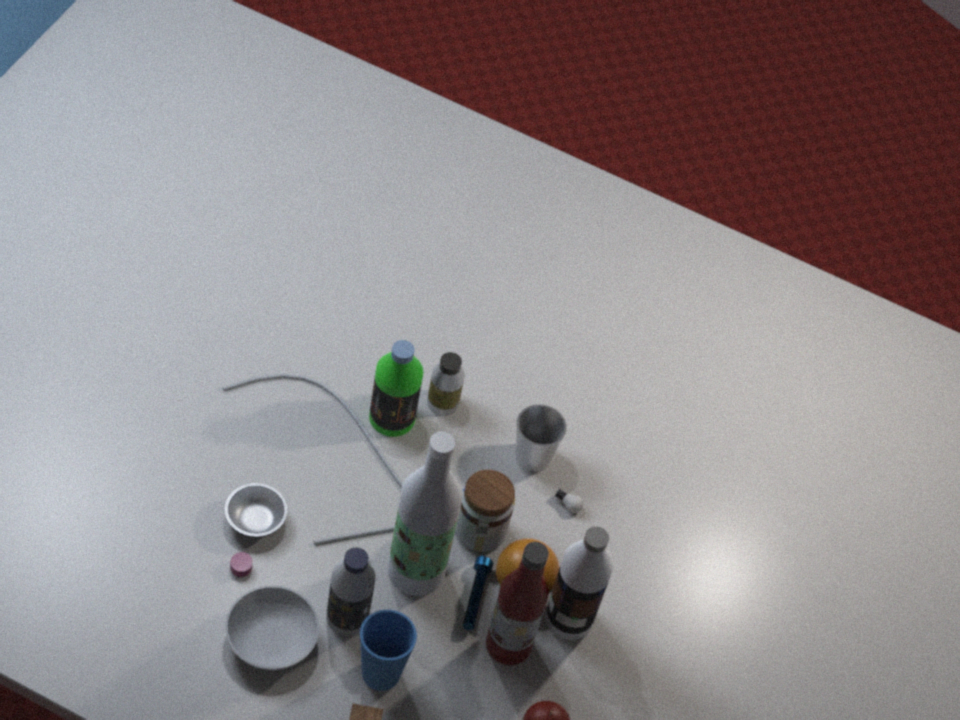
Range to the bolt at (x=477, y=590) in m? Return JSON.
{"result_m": 2.47}

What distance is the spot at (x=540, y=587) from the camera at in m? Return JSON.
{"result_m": 2.31}

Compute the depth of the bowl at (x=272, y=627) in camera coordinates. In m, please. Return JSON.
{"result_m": 2.42}

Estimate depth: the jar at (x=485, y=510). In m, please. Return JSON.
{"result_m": 2.45}

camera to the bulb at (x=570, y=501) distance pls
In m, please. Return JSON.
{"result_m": 2.57}

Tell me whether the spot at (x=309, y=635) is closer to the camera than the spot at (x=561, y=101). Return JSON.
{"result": true}

